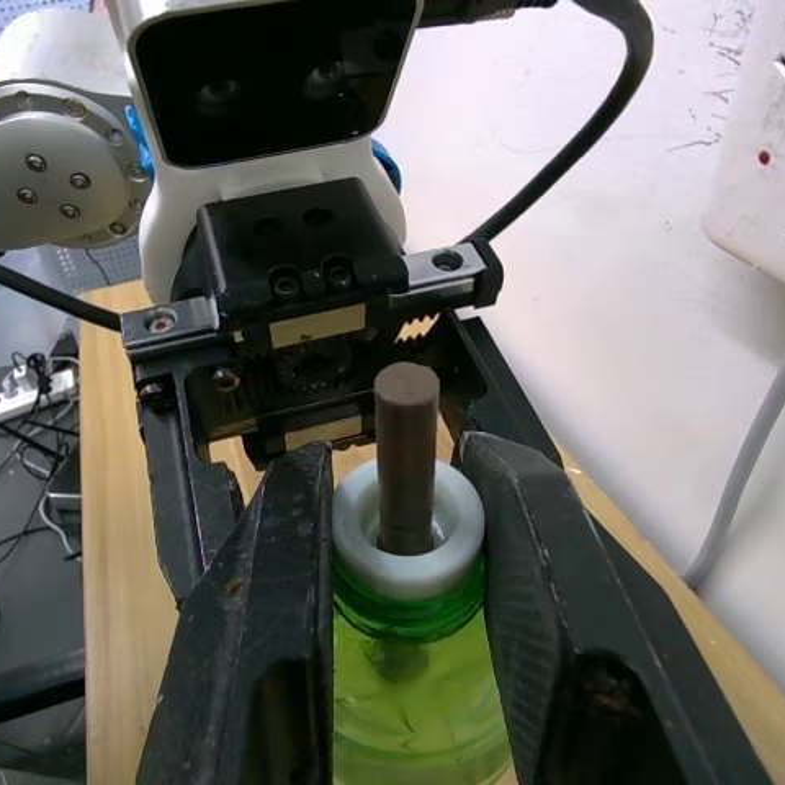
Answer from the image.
**Question:** How far off is the white collar near (411,576) from whoever took this picture, in mm?
**Answer:** 79 millimetres.

**Question:** What's the physical length of the brown wick near (404,450), in mm?
**Answer:** 25 millimetres, roughly.

